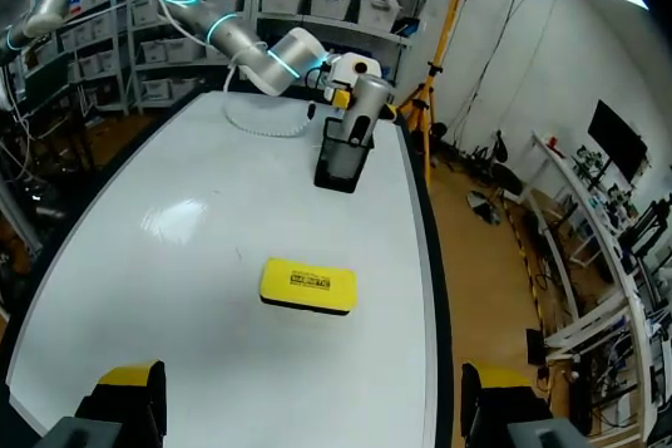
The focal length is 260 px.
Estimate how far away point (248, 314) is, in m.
0.292
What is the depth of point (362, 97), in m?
0.308
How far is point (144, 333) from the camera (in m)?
0.253
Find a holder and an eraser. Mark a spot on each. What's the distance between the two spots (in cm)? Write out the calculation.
Holder: pixel (344, 158), depth: about 38.8 cm
Eraser: pixel (307, 288), depth: about 29.7 cm
Gap across the image: about 19.2 cm
Depth gap = 38.8 - 29.7 = 9.1 cm
Straight-line distance = sqrt(gap across the image^2 + depth gap^2) = sqrt(19.2^2 + 9.1^2) = 21.2 cm
